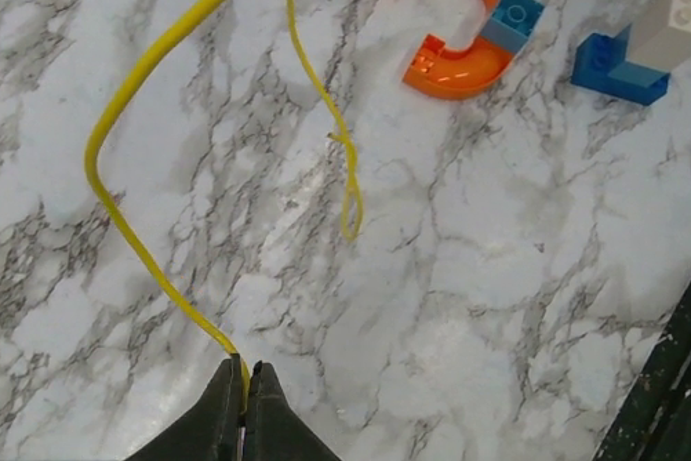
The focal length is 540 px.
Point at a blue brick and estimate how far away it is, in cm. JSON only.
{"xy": [512, 21], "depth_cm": 37.4}
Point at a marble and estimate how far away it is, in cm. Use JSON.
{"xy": [479, 336], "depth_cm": 38.1}
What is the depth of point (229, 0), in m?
0.402
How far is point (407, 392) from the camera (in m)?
0.373
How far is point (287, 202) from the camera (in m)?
0.385
